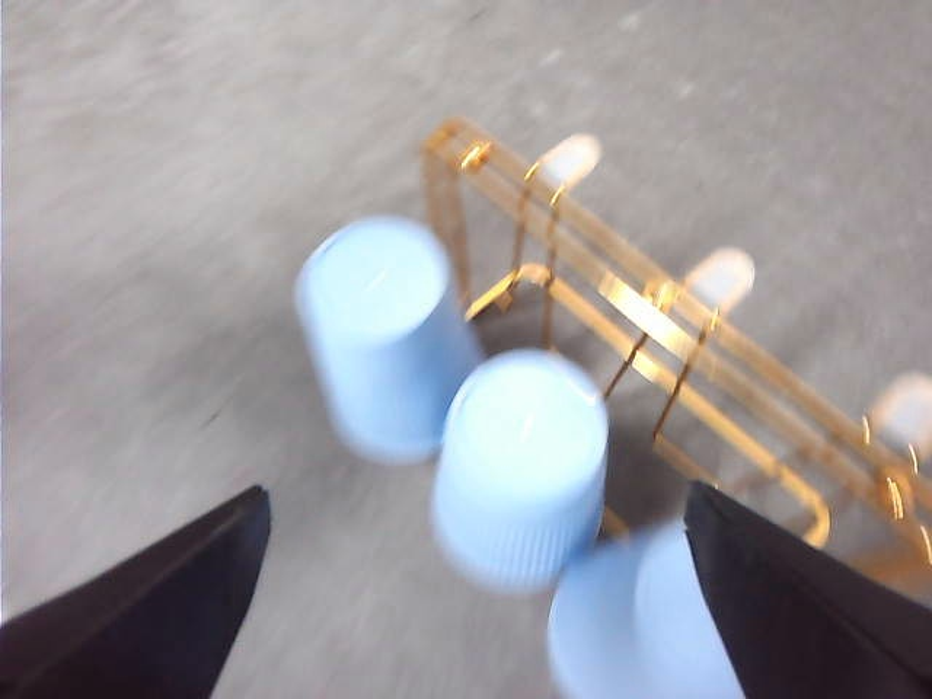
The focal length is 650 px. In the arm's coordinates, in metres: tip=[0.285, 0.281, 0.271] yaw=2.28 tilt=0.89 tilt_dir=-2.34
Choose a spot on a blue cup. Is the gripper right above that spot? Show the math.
Blue cup: at (393, 345)
Where the gripper would land: (526, 641)
Offset right in the image: about -0.042 m
Offset up in the image: about 0.086 m
Image right, in the arm's axes = (cos(yaw), sin(yaw)) = (cos(2.28), sin(2.28)) = (-0.651, 0.759)
Image up, in the arm's axes = (-sin(yaw), cos(yaw)) = (-0.759, -0.651)
Move = offset right * image right + offset up * image up = -0.042 * (-0.651, 0.759) + 0.086 * (-0.759, -0.651) = (-0.038, -0.088) m
Target = tip + move = (0.285, 0.281) + (-0.038, -0.088) = (0.247, 0.193) m
Distance to move = sqrt((-0.038)^2 + (-0.088)^2) = 0.096 m
Lined up (within 0.02 m)? 0.096 >= 0.02, so no
